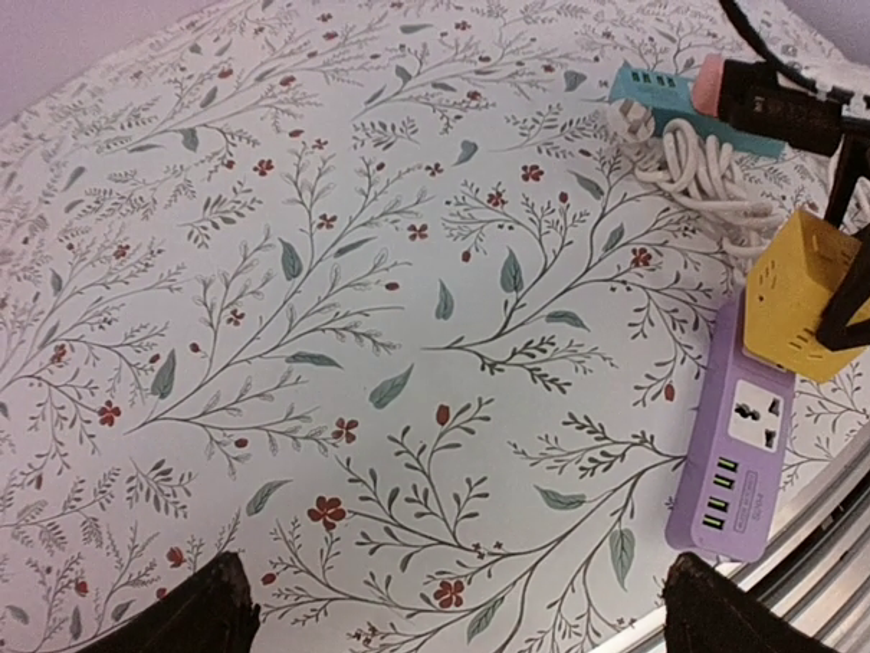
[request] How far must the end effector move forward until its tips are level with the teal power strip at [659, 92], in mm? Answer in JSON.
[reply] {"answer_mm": 315}
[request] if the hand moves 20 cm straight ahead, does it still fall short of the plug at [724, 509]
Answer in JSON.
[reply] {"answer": false}
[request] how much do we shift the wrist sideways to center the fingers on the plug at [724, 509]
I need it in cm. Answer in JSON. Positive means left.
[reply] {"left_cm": -13.5}
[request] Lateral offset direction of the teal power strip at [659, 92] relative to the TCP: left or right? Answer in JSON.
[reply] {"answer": "right"}
